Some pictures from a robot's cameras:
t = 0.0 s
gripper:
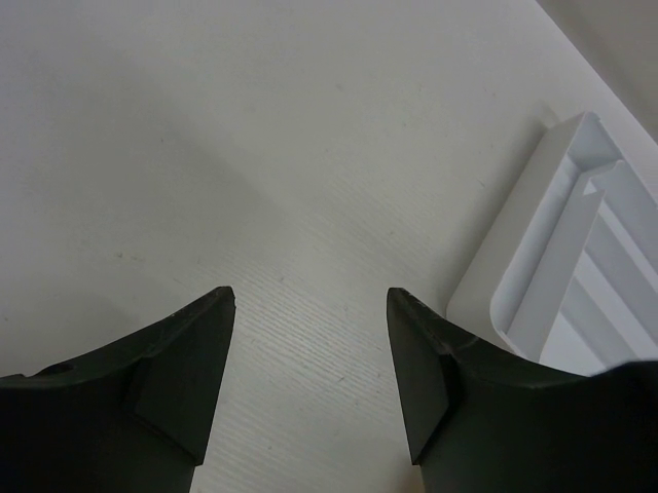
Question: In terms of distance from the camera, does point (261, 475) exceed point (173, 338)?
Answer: Yes

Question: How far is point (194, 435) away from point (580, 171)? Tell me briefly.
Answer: Straight-line distance, point (194, 435) to point (580, 171): 0.457 m.

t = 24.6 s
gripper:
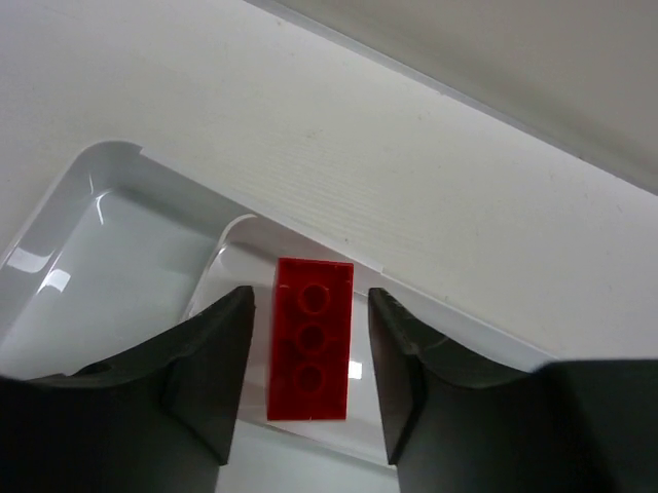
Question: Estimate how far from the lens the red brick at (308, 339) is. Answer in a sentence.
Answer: The red brick at (308, 339) has a depth from the camera of 0.148 m.

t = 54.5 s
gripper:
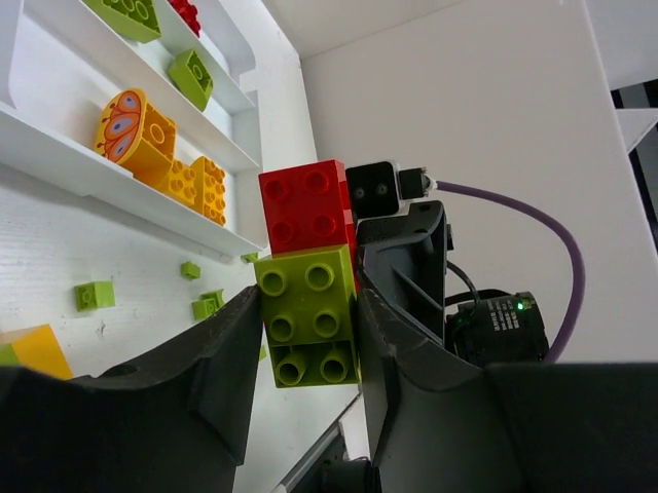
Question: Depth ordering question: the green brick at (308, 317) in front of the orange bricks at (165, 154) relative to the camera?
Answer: Yes

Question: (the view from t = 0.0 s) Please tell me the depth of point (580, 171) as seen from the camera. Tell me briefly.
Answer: The camera is separated from point (580, 171) by 0.422 m.

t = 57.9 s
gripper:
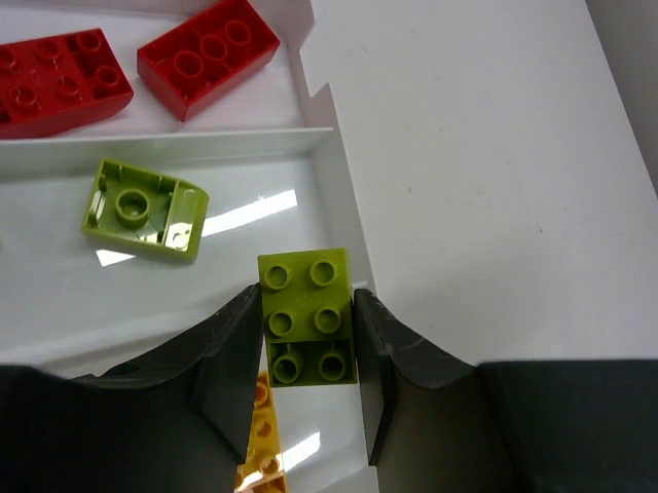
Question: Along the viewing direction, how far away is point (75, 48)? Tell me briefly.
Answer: The photo places point (75, 48) at a depth of 0.169 m.

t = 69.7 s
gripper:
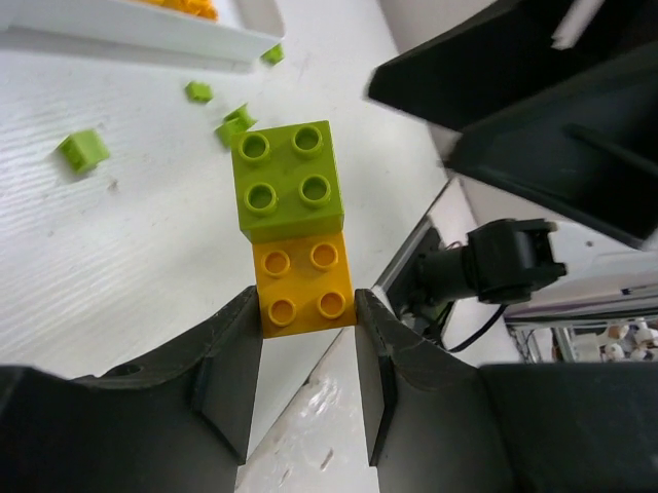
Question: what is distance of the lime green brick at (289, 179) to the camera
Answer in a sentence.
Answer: Seen from the camera, the lime green brick at (289, 179) lies at a depth of 0.121 m.

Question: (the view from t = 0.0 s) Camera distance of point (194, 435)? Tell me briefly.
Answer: In camera coordinates, point (194, 435) has a depth of 0.106 m.

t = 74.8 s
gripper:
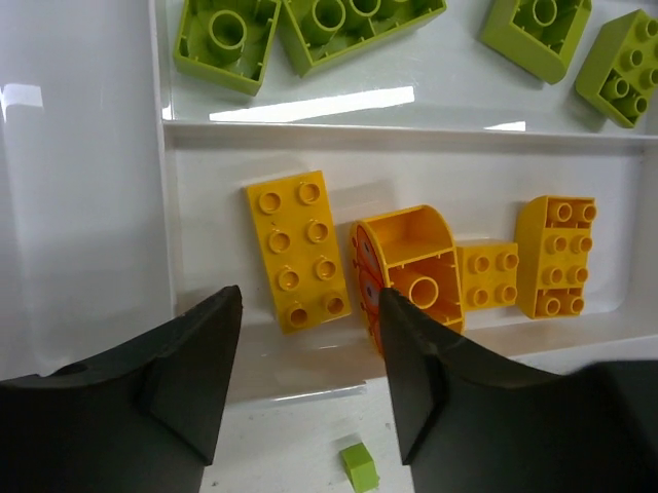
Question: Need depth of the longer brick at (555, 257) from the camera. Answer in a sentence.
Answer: The range from the camera to the longer brick at (555, 257) is 0.202 m.

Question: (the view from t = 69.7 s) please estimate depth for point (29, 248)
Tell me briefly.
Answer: Along the camera's viewing axis, point (29, 248) is 0.181 m out.

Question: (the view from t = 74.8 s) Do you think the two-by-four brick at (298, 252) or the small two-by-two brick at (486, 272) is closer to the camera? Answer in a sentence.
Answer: Weighing the two-by-four brick at (298, 252) against the small two-by-two brick at (486, 272) for camera distance, the nearer is the two-by-four brick.

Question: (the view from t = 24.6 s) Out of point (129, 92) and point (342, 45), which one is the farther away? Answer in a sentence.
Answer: Of point (129, 92) and point (342, 45), the more remote from the camera is point (342, 45).

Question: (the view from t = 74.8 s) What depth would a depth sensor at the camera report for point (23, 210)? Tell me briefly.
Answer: Point (23, 210) has a depth from the camera of 0.153 m.

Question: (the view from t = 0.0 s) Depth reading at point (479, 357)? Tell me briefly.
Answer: The camera sees point (479, 357) at a depth of 0.083 m.

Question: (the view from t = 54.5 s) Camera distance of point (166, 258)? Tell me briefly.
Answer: The camera is separated from point (166, 258) by 0.318 m.

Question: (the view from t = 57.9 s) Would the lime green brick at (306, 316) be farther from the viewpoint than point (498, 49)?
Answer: No

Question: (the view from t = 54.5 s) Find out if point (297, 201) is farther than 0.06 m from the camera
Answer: Yes

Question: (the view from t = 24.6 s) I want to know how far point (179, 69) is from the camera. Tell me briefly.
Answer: Looking through the camera, point (179, 69) is about 0.222 m away.

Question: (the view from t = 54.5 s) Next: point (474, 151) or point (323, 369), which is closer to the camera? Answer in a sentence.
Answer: Between point (474, 151) and point (323, 369), the one that comes first in depth is point (323, 369).

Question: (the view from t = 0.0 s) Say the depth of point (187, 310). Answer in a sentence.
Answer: Seen from the camera, point (187, 310) lies at a depth of 0.117 m.

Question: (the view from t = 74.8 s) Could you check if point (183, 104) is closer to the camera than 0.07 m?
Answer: No

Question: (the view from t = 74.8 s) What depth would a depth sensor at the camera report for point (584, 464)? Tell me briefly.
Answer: In camera coordinates, point (584, 464) has a depth of 0.040 m.

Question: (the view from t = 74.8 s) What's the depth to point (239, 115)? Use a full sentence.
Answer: The distance between the camera and point (239, 115) comes out to 0.167 m.

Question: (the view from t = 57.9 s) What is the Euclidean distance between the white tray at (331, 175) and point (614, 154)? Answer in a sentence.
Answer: The straight-line distance between the white tray at (331, 175) and point (614, 154) is 0.312 m.

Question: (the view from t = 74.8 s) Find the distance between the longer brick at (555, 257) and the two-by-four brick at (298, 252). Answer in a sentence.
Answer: Going straight from the longer brick at (555, 257) to the two-by-four brick at (298, 252) covers 0.133 m.

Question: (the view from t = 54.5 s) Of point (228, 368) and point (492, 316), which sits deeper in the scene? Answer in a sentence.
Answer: In terms of distance to the camera, between point (228, 368) and point (492, 316) the larger belongs to point (492, 316).

